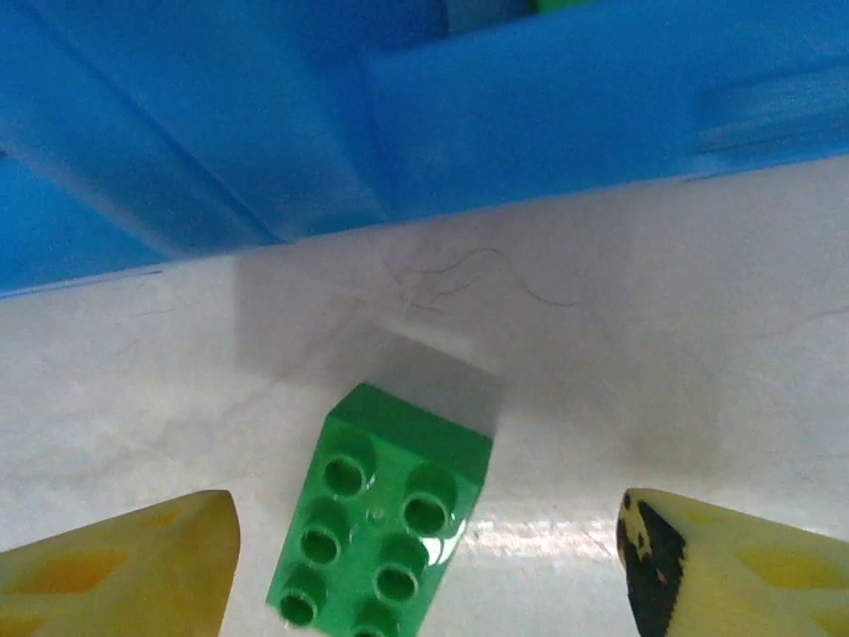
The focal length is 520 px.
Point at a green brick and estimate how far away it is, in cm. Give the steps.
Position in the image: (381, 518)
Endpoints: (300, 494), (455, 547)
Span in pixels = √((455 − 300)² + (547 − 494)²) = 164 px
True span ≈ 3.2 cm
Depth = focal length × true span / span in pixels = 520 × 3.2 / 164 = 10.1 cm
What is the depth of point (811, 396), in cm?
9.5
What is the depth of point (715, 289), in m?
0.10
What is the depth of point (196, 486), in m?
0.13
